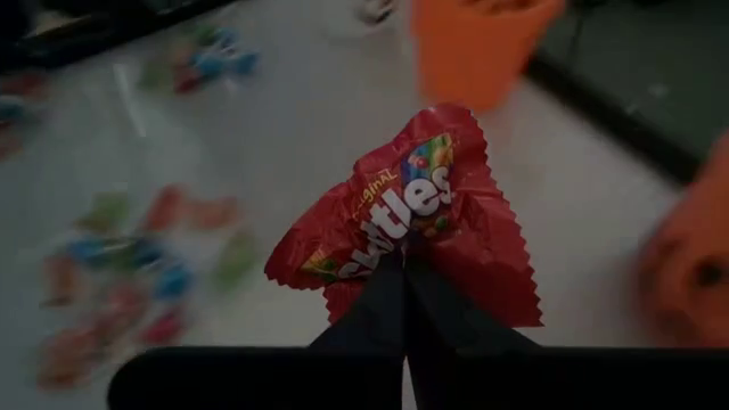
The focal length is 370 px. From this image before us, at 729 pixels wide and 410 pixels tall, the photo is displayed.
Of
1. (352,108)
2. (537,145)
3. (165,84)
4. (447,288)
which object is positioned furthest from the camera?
(165,84)

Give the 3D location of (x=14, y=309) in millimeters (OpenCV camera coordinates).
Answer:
(-303, 87, 314)

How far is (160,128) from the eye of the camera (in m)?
0.42

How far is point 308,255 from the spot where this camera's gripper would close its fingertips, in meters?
0.03

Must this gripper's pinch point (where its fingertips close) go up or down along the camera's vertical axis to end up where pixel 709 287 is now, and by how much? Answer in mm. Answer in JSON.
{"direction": "down", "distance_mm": 25}

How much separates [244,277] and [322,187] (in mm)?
110

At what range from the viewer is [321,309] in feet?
0.97

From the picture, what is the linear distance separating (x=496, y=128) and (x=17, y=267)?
18.78 inches

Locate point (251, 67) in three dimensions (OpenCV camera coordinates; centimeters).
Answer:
(-14.9, -17.8, 47.0)

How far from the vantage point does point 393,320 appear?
0.218 feet

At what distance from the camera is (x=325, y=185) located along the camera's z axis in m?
0.36

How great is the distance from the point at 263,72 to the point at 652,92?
17.45 inches

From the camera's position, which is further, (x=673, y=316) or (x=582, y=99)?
(x=582, y=99)

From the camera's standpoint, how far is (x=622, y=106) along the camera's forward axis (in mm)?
370

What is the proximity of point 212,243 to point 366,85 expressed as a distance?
245 mm

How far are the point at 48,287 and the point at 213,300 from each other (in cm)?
15.1

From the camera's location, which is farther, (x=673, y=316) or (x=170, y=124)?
(x=170, y=124)

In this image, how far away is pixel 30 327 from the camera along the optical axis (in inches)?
11.96

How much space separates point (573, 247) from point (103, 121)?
522 mm

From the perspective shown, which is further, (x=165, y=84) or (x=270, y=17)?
(x=270, y=17)

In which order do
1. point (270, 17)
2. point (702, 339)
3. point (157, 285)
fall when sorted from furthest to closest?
point (270, 17) > point (157, 285) > point (702, 339)

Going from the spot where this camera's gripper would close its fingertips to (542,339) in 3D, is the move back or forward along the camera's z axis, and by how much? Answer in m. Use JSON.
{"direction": "forward", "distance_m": 0.161}

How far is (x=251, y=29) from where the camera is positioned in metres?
0.52

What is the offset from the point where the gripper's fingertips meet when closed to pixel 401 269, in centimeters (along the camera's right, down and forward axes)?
(-0.2, -0.3, -1.5)

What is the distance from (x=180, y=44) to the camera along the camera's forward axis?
1.656 ft

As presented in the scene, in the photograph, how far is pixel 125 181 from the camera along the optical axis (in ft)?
1.25

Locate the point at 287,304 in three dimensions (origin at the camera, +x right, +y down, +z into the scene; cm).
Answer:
(-6.6, 7.9, 30.1)
